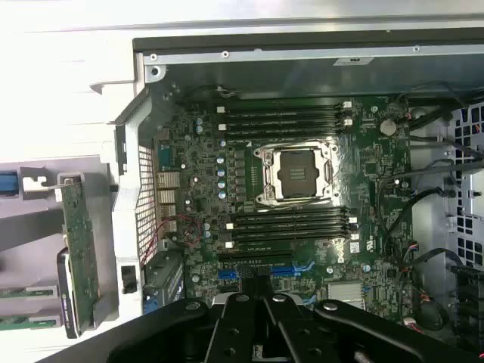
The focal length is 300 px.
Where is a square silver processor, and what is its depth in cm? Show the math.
Position in the image: (298, 169)
Edges: (262, 174), (336, 169)
Size in the image = sqrt((336 - 262)**2 + (174 - 169)**2) = 74 px
Physical size ~ 9.0 cm
Distance = focal length * physical size / size in the image = 300 * 9.0 / 74 = 36.5 cm
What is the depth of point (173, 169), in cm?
35.3
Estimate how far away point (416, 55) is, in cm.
21.3
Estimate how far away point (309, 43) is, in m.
0.209
